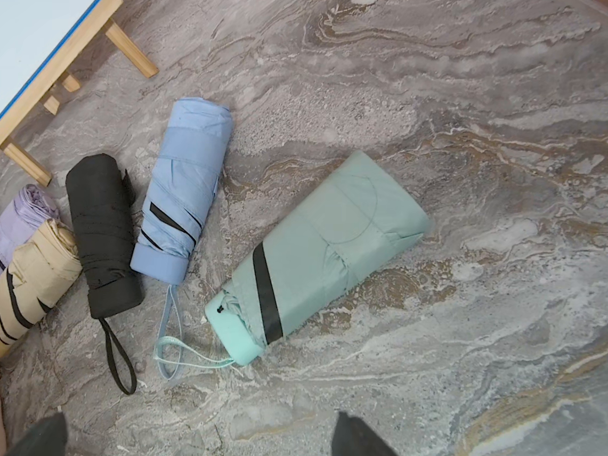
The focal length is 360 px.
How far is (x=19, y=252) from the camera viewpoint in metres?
0.30

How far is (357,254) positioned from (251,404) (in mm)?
135

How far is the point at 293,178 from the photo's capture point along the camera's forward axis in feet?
1.05

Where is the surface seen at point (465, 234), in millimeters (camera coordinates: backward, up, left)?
(-287, -4, -104)

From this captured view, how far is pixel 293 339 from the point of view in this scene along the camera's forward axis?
28.6 centimetres

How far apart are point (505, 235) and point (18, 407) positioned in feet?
1.51

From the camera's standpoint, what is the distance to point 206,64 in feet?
1.22

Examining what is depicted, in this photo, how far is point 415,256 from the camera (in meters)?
0.29

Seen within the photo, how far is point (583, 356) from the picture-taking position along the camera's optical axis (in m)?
0.26

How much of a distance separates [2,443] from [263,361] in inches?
11.59

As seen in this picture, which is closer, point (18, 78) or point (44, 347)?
point (18, 78)

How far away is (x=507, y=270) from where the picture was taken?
0.28 m

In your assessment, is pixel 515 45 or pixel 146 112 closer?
pixel 515 45

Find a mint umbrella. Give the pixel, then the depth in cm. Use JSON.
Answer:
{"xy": [319, 254], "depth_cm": 26.0}

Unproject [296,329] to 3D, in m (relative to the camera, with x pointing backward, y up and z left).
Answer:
(-0.271, -0.070, 0.008)

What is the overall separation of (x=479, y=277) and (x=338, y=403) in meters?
0.12

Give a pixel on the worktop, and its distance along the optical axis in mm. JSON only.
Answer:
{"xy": [486, 360], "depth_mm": 265}

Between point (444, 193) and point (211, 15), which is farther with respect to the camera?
point (211, 15)

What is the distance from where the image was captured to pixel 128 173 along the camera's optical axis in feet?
1.17
